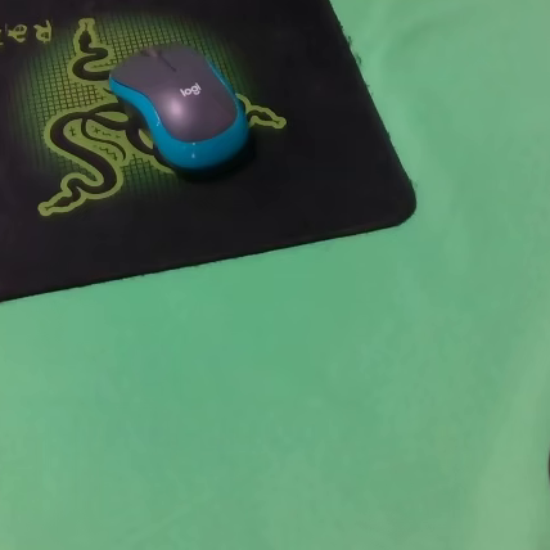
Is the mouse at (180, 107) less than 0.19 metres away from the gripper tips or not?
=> No
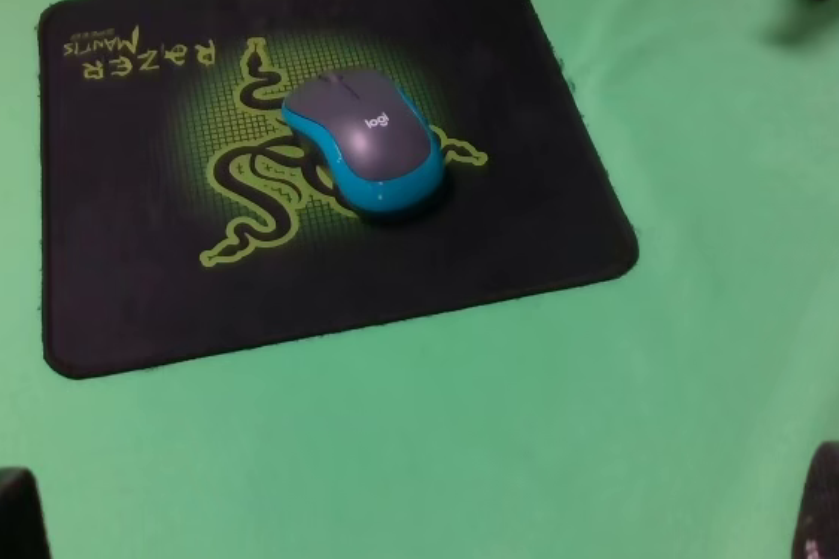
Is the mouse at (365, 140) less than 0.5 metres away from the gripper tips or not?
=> Yes
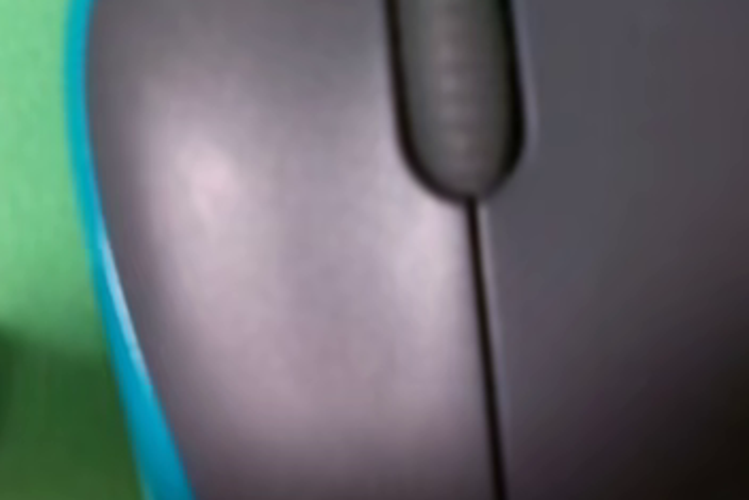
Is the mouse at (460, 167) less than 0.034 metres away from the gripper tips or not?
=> No
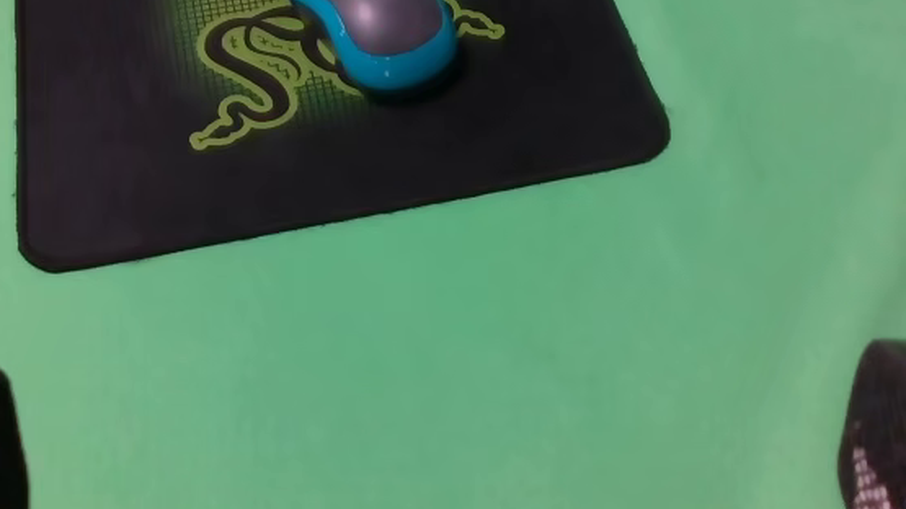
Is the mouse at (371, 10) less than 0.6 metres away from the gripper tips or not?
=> Yes
